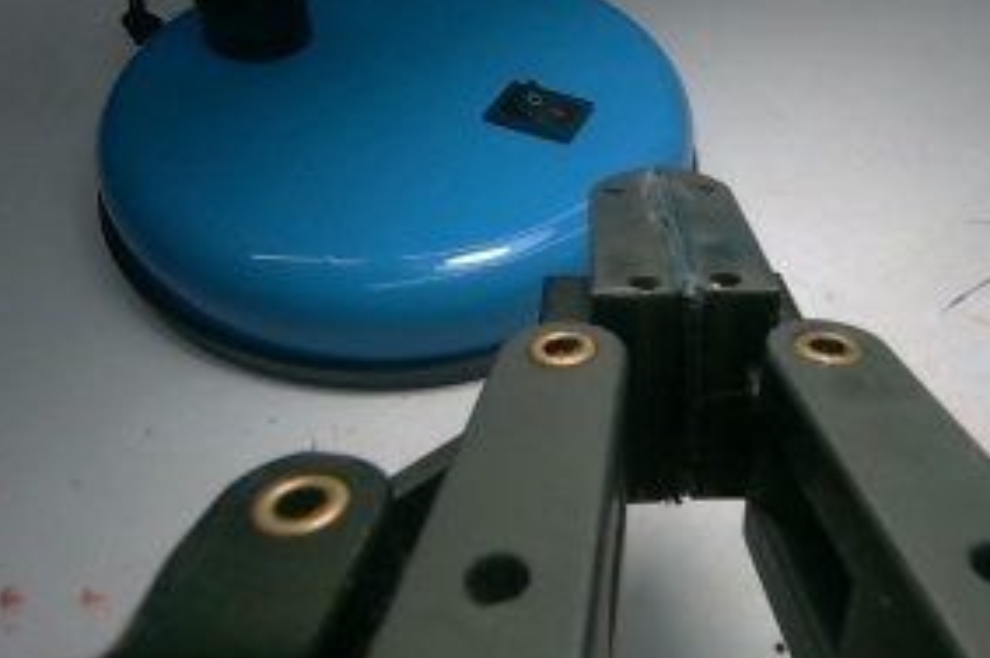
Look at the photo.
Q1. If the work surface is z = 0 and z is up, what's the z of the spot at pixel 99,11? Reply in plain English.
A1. It's 0.0 cm up.

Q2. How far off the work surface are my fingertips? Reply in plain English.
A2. The tips are 5.4 cm up.

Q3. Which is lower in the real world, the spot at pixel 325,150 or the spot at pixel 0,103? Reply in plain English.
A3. The spot at pixel 0,103 is lower.

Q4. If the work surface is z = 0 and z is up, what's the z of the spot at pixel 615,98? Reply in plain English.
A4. Its height is 2.4 cm.

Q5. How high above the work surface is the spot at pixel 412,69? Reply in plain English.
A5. It's 2.5 cm up.

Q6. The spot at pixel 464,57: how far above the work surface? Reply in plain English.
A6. Its height is 2.5 cm.

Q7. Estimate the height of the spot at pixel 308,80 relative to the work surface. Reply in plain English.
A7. It's 2.5 cm up.

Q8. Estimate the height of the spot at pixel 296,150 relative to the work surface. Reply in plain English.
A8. Its height is 2.4 cm.

